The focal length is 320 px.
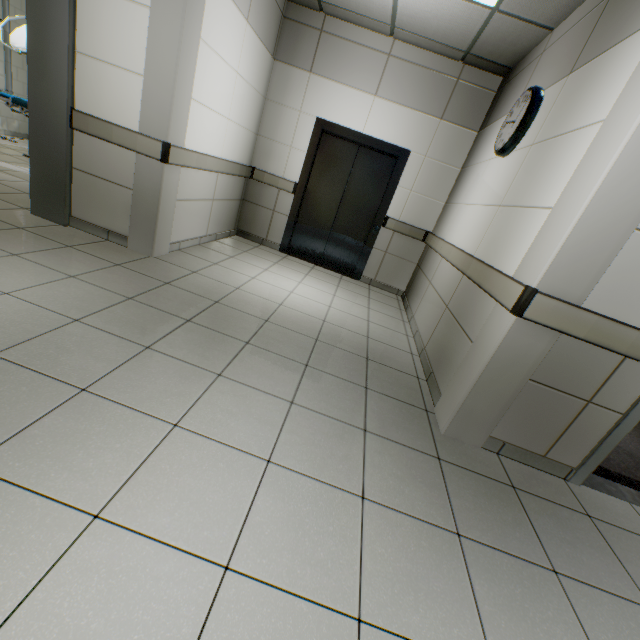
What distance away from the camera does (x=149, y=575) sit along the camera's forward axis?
41.1 inches

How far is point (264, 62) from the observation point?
4363 millimetres

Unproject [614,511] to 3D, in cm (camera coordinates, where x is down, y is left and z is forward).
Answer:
(128, -197, 214)

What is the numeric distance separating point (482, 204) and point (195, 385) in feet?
10.4

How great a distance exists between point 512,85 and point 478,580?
4.82m

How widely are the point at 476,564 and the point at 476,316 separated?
1.61 meters

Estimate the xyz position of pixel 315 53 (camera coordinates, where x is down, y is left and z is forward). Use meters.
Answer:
(-3.77, 0.06, 4.53)

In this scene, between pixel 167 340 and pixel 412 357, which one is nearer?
pixel 167 340

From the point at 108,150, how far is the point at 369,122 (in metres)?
3.46

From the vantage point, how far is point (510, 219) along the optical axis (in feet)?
8.27

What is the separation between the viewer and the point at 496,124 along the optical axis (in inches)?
150

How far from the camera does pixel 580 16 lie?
263 centimetres

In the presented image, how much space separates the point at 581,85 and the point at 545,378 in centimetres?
203

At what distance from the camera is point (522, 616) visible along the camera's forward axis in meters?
1.32

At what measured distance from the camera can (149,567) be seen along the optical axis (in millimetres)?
1063

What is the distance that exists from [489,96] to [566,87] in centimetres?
244

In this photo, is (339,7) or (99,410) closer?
(99,410)

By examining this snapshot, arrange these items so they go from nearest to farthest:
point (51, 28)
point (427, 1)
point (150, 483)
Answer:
point (150, 483), point (51, 28), point (427, 1)

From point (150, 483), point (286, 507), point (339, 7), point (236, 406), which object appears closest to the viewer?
point (150, 483)

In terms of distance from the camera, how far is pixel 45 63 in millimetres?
2896

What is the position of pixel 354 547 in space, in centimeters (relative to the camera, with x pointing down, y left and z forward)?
(96, -15, 135)

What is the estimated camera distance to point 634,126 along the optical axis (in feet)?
5.04

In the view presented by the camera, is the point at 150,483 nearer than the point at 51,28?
Yes
